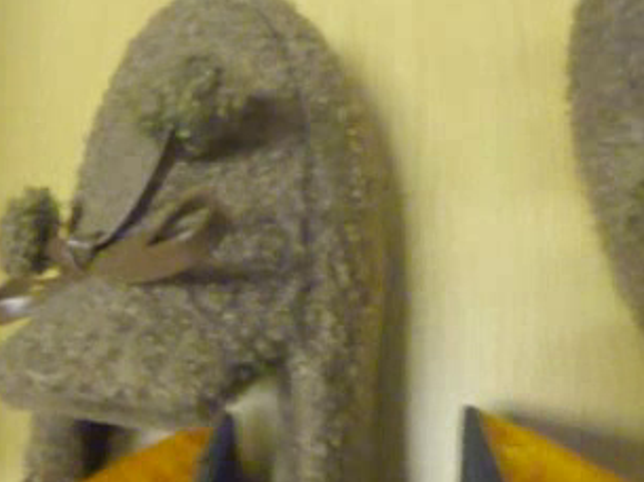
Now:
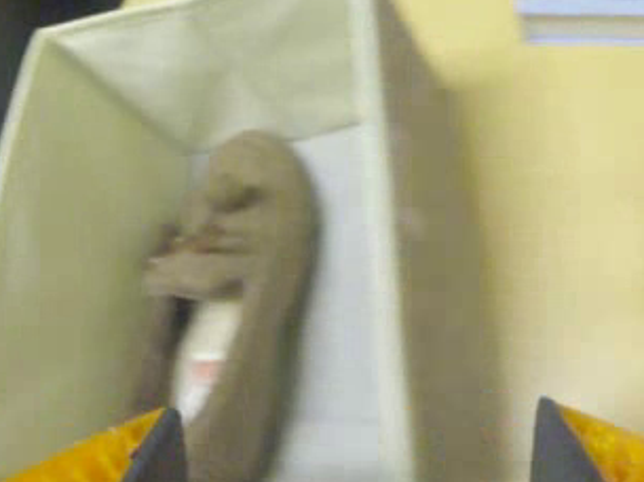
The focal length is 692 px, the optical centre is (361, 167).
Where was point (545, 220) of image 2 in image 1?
[12, 111]
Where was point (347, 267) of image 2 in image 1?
out of view
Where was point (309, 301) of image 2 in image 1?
out of view
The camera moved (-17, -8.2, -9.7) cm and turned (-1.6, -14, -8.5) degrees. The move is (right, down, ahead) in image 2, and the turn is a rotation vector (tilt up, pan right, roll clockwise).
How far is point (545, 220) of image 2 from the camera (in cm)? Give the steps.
In image 1: (12, 111)
Lens distortion: too large to triangulate
Estimated depth ≈ 37.2 cm
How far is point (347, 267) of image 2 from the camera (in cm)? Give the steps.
In image 1: out of view, so can't triangulate
Estimated depth ≈ 38.8 cm
